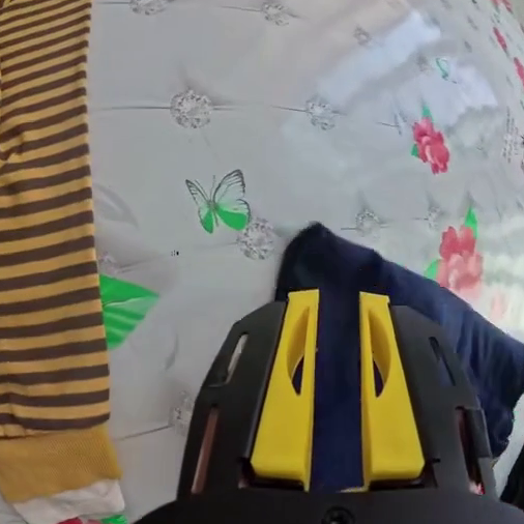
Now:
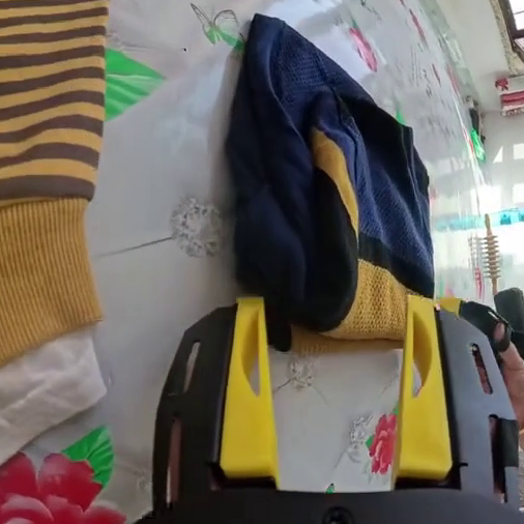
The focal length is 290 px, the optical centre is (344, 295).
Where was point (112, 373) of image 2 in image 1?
[127, 494]
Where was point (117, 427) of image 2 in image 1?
[128, 517]
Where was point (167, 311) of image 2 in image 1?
[162, 468]
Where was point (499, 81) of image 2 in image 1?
out of view
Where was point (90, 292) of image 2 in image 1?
[110, 465]
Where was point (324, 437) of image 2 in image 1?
out of view
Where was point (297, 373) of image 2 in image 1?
hidden
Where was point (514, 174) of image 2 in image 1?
out of view
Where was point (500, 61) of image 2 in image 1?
out of view
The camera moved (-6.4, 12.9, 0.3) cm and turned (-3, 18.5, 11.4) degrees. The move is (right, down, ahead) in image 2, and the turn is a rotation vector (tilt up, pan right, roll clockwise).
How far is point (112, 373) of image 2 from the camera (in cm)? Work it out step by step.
In image 1: (127, 494)
Lens distortion: too large to triangulate
Estimated depth: about 9.0 cm
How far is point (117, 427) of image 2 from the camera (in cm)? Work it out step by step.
In image 1: (128, 517)
Lens distortion: too large to triangulate
Estimated depth: about 8.8 cm
